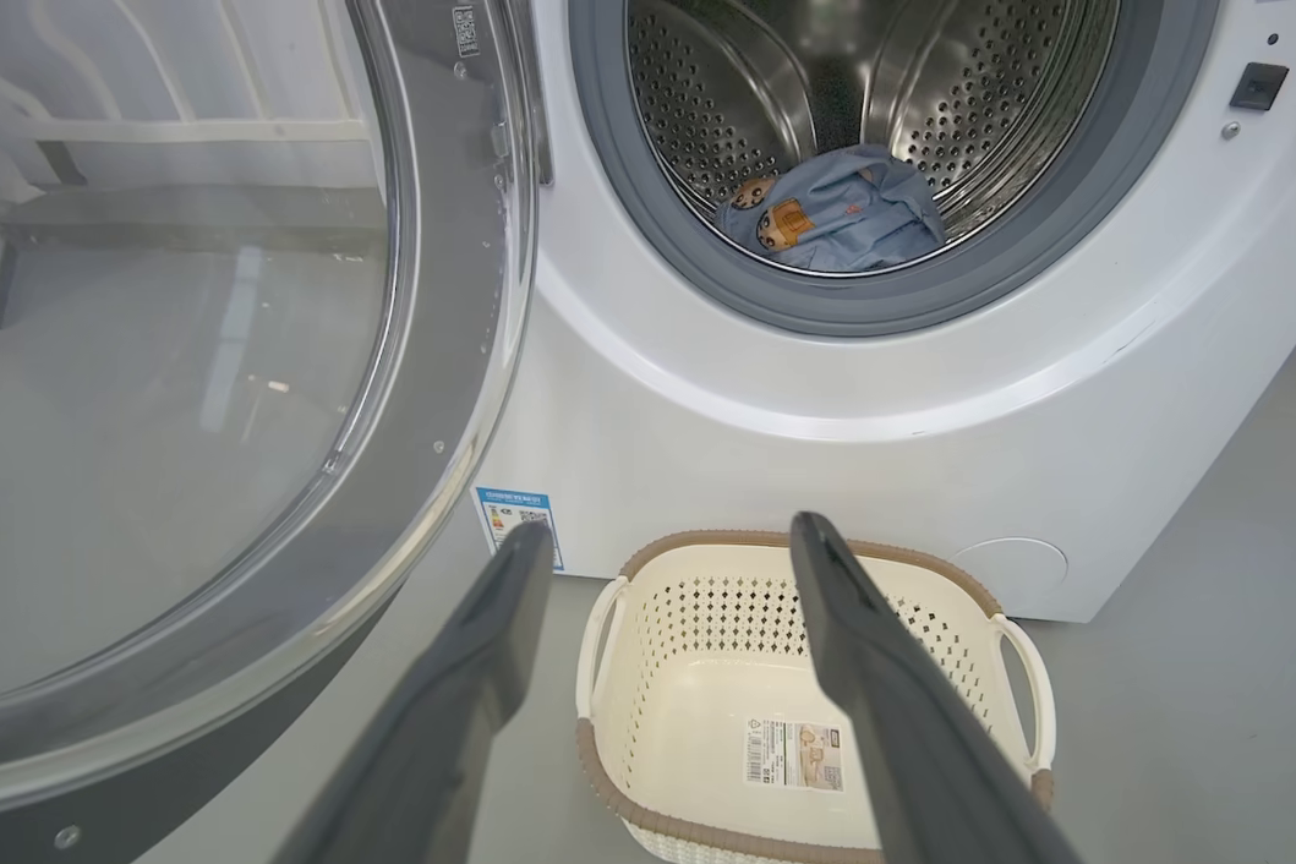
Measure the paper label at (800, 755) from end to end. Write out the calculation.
Real size: about 7.6 cm
Edge pixels: (745, 751), (841, 759)
Size in pixels = sqrt((841 - 745)^2 + (759 - 751)^2) = 96 px
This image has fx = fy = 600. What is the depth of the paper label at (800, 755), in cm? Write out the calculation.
Depth = focal length * real size / size in pixels = 600 * 7.6 / 96 = 47.5 cm
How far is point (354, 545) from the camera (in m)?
0.189
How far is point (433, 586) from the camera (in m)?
0.597
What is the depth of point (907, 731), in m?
0.065
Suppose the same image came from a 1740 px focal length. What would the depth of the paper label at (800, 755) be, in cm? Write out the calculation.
Depth = focal length * real size / size in pixels = 1740 * 7.6 / 96 = 137.8 cm
